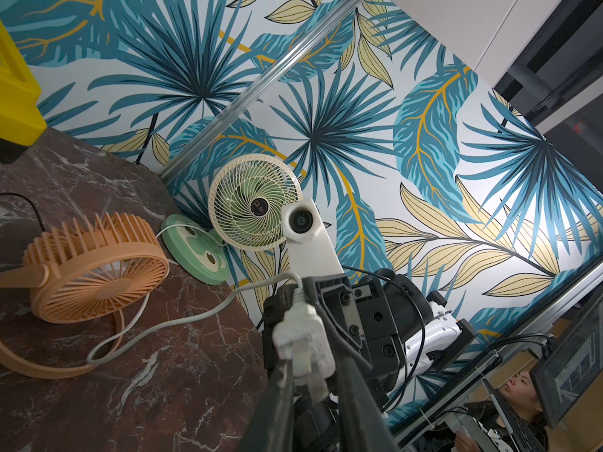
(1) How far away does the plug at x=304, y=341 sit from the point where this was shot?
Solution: ~9 cm
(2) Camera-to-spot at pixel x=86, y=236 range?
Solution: ~29 cm
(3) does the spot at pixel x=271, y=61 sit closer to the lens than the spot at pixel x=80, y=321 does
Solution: no
